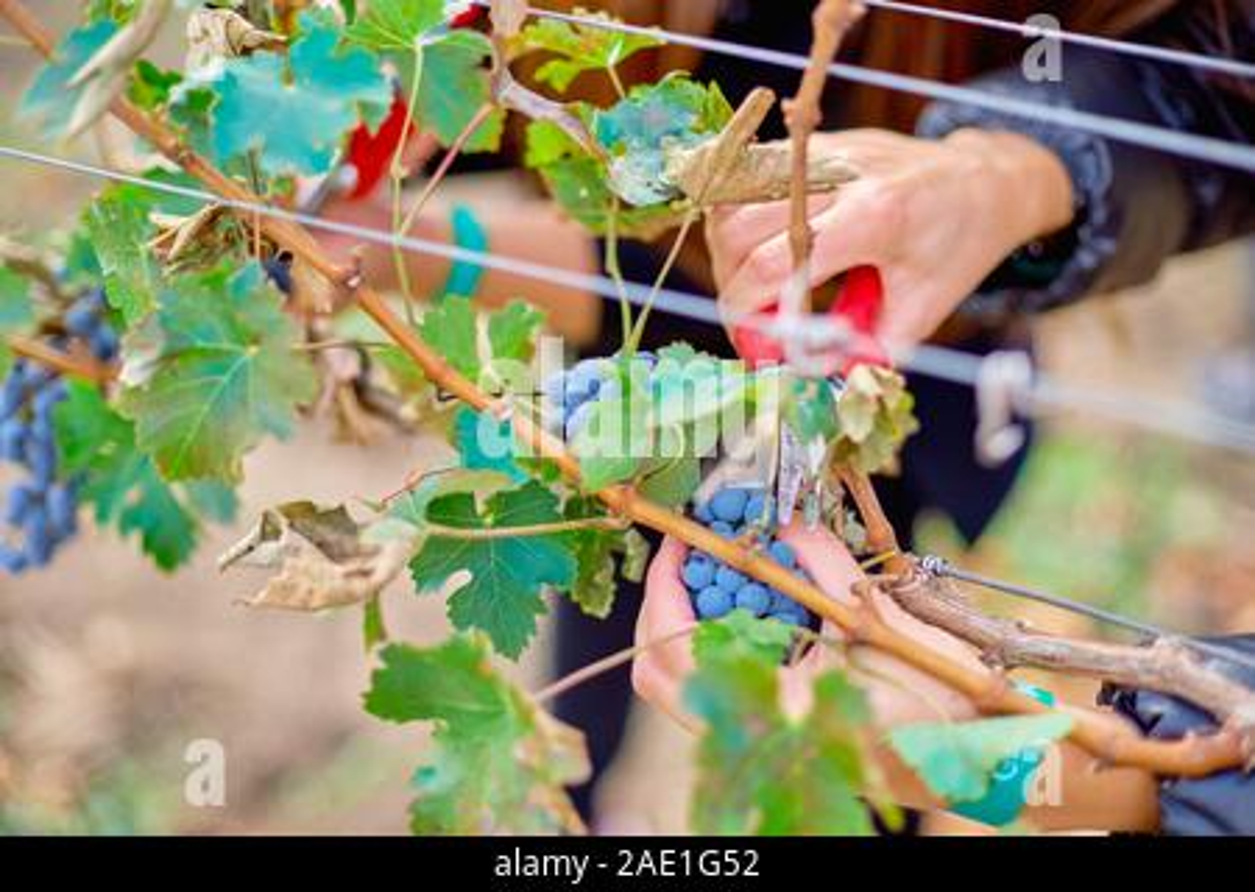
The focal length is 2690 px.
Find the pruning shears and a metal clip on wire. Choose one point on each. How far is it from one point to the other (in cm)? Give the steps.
Pruning shears: at (773, 352), depth ≈ 134.0 cm
Metal clip on wire: at (1002, 405), depth ≈ 129.8 cm
Gap across the image ≈ 11.1 cm
Depth gap = 134.0 − 129.8 = 4.2 cm
Total distance = √(gap across the image² + depth gap²) = √(11.1² + 4.2²) = 11.9 cm
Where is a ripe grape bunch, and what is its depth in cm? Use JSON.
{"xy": [729, 581], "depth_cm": 128.8}
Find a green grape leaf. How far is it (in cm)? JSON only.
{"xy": [478, 742], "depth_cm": 119.8}
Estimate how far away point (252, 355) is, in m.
1.26
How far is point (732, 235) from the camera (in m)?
1.49
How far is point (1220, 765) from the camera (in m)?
1.22
